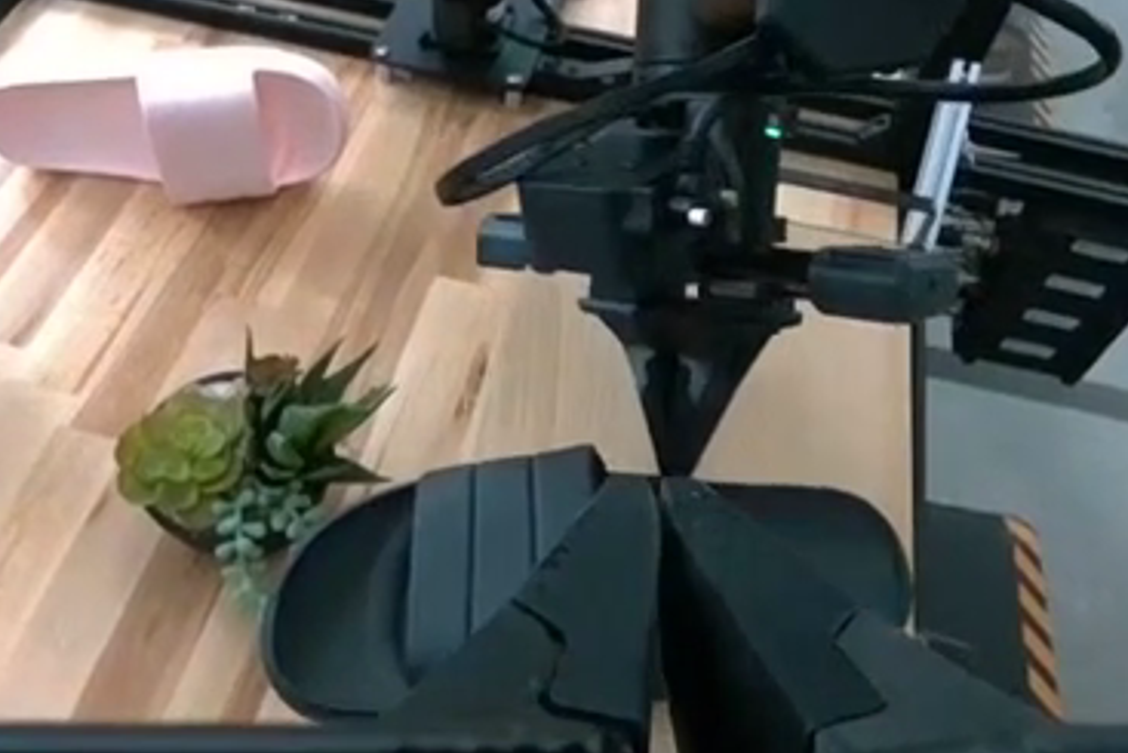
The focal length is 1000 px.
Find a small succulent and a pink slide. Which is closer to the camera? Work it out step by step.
Small succulent: at (182, 450), depth ≈ 49.9 cm
Pink slide: at (222, 121), depth ≈ 64.1 cm
Depths: 49.9 < 64.1
Closer to the camera: small succulent
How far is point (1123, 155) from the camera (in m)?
0.798
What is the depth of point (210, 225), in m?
0.693
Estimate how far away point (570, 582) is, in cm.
7.9
